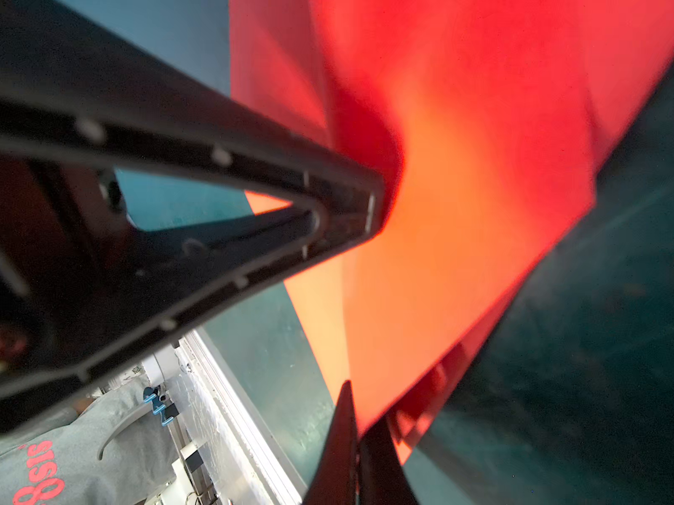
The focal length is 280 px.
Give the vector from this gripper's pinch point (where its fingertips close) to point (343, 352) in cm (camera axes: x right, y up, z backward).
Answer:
(-0.2, 1.3, -0.1)

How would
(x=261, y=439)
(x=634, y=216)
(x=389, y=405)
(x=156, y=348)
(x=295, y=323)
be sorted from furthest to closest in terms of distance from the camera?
1. (x=261, y=439)
2. (x=295, y=323)
3. (x=389, y=405)
4. (x=156, y=348)
5. (x=634, y=216)

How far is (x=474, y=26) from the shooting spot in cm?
4.1

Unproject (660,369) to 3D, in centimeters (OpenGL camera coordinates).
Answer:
(4.8, -1.6, -4.1)

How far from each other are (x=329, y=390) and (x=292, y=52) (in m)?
0.113

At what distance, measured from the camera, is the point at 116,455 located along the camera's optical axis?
3.070ft

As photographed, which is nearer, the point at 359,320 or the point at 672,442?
the point at 672,442

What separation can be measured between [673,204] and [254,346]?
0.559 feet

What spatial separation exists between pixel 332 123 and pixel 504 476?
90 millimetres

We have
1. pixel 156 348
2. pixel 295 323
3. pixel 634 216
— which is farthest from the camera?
pixel 295 323

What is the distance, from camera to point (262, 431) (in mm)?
214

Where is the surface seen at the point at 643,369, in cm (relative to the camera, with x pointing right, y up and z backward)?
(4.7, -1.7, -4.2)

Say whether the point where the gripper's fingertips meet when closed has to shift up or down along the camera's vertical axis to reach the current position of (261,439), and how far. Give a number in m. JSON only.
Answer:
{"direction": "down", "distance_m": 0.086}

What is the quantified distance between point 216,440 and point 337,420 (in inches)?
14.41

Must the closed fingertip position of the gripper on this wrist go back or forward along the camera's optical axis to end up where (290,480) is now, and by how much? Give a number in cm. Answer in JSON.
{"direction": "forward", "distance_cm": 10.5}

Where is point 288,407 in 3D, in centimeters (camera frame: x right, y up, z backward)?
(-2.5, -7.8, -16.0)

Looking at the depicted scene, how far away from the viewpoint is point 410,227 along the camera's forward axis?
0.062 m

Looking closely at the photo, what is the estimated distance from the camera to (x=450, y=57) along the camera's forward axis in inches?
1.77

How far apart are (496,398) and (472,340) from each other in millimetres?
14

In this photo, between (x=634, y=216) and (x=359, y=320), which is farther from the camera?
(x=359, y=320)

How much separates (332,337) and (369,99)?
72mm

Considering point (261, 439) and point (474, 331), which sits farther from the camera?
point (261, 439)

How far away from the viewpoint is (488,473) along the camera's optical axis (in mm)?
72

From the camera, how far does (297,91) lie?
0.075 meters

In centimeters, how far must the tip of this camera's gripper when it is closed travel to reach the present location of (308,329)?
2.7

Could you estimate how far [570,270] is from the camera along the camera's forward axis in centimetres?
4.5

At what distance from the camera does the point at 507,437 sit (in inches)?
2.54
